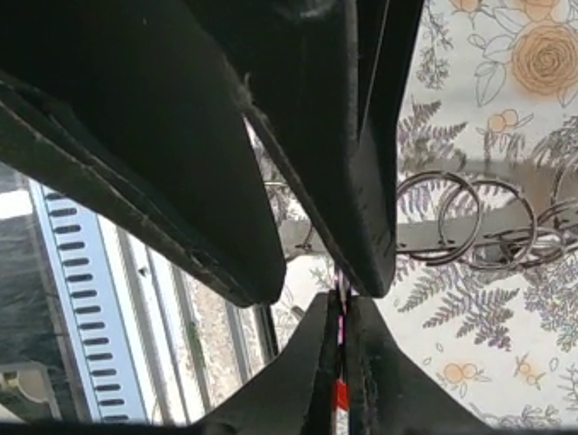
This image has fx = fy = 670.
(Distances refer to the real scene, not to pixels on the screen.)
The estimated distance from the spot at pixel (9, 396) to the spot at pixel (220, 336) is 16.3 centimeters.
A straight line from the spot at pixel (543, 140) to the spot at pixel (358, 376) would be 30.6 centimeters long.
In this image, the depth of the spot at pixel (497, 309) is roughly 39.2 centimeters.
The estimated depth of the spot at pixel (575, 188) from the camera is 36.6 centimeters.
